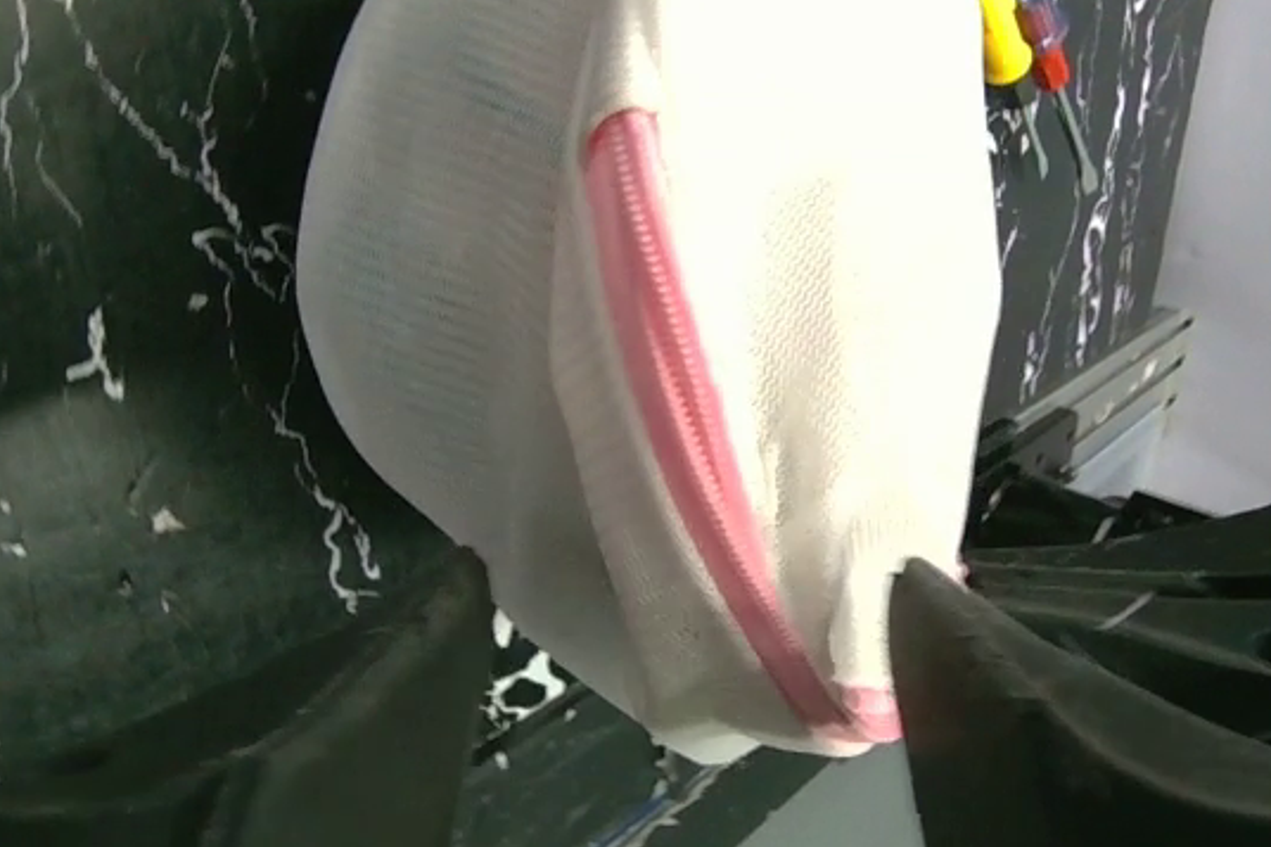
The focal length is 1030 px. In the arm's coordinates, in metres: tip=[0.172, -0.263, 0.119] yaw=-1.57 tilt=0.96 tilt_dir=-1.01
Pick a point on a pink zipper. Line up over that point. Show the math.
Pink zipper: at (658, 340)
Spot straight below the gripper: (296, 395)
Gap right in the image ≈ -0.013 m (measured parallel to the ground, though from here the point appears right of the landing spot)
Gap up in the image ≈ 0.039 m
Image right, in the arm's axes = (cos(yaw), sin(yaw)) = (cos(-1.57), sin(-1.57)) = (0.001, -1.000)
Image up, in the arm's axes = (-sin(yaw), cos(yaw)) = (1.000, 0.001)
Move = gap right × image right + gap up × image up = -0.013 × (0.001, -1.000) + 0.039 × (1.000, 0.001) = (0.039, 0.013) m
Goal = tip + move = (0.172, -0.263) + (0.039, 0.013) = (0.211, -0.250) m
Distance to move = √(0.039² + 0.013²) = 0.041 m
Lined up to begin with (within 0.02 m)? 0.041 ≥ 0.02, so no
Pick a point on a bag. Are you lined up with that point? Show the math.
Bag: at (653, 221)
Spot straight below the gripper: (296, 395)
Gap right in the image ≈ -0.010 m (measured parallel to the ground, though from here the point appears right of the landing spot)
Gap up in the image ≈ 0.052 m
Image right, in the arm's axes = (cos(yaw), sin(yaw)) = (cos(-1.57), sin(-1.57)) = (0.001, -1.000)
Image up, in the arm's axes = (-sin(yaw), cos(yaw)) = (1.000, 0.001)
Move = gap right × image right + gap up × image up = -0.010 × (0.001, -1.000) + 0.052 × (1.000, 0.001) = (0.052, 0.010) m
Goal = tip + move = (0.172, -0.263) + (0.052, 0.010) = (0.224, -0.253) m
Distance to move = √(0.052² + 0.010²) = 0.053 m
Lined up (within 0.02 m)? 0.053 ≥ 0.02, so no
